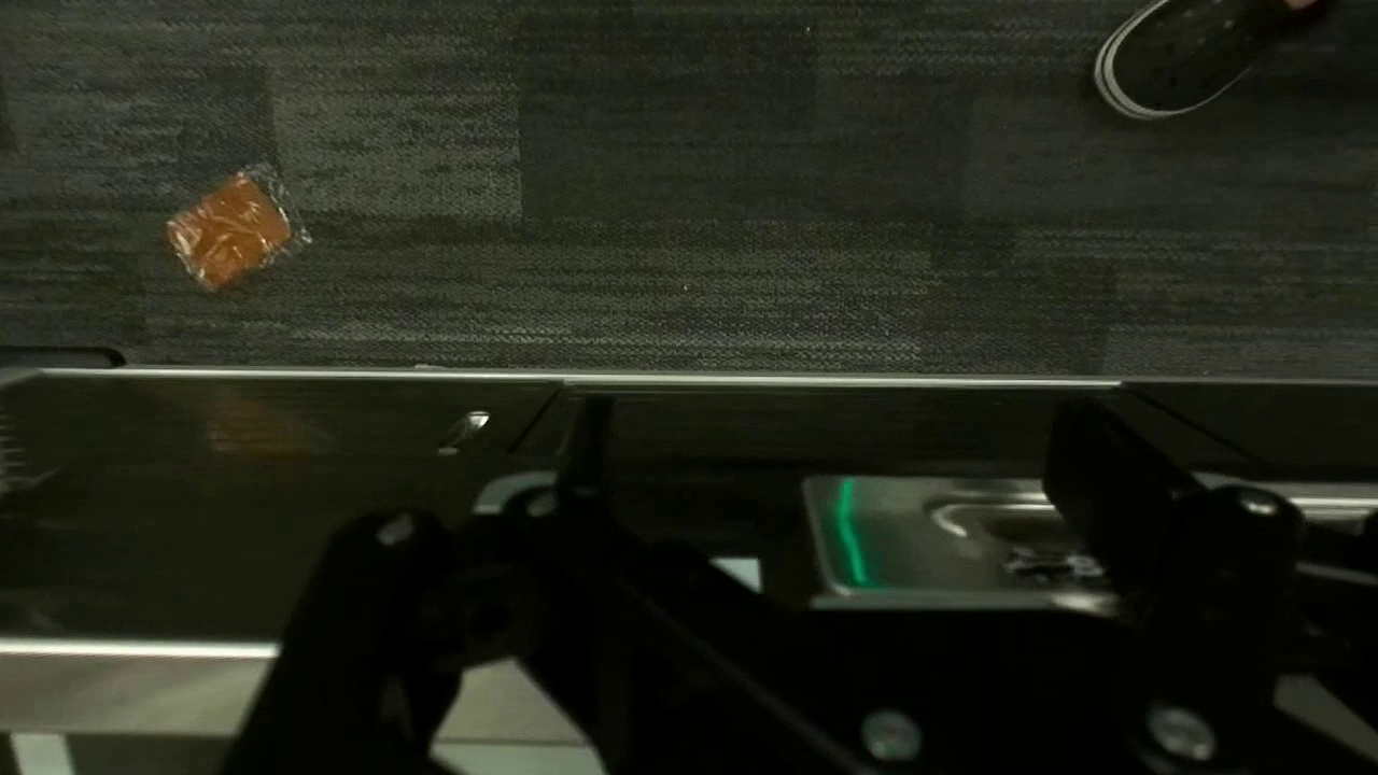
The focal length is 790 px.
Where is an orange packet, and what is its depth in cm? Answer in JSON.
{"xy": [231, 227], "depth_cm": 99.2}
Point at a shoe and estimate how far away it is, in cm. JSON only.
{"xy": [1179, 54], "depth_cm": 82.8}
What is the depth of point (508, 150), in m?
0.950
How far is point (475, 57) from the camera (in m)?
0.928
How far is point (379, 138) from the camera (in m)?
0.957
